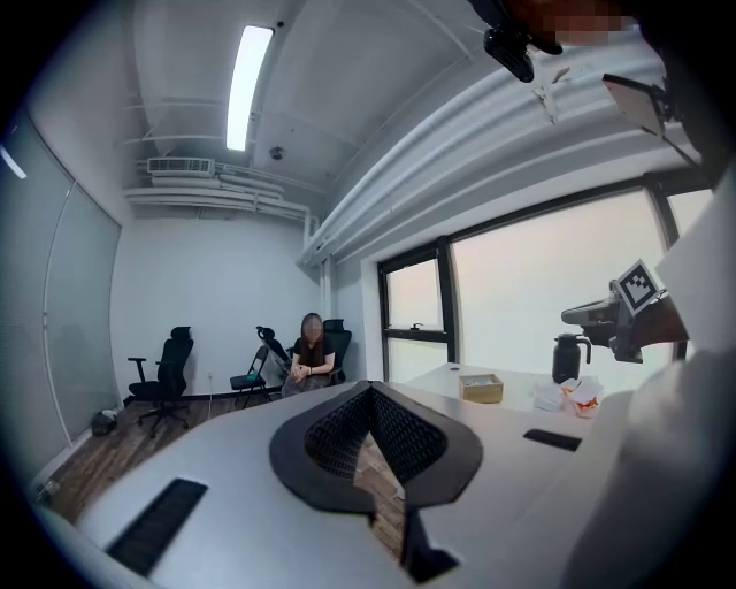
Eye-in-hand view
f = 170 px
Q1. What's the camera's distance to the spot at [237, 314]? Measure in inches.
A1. 82.2 inches.

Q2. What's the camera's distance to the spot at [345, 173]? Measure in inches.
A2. 85.3 inches.

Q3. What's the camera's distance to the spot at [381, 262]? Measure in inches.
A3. 86.2 inches.

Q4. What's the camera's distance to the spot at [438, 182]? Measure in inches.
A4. 42.1 inches.

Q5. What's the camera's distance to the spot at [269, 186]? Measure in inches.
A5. 80.1 inches.

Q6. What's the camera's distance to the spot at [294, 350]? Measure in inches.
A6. 61.3 inches.

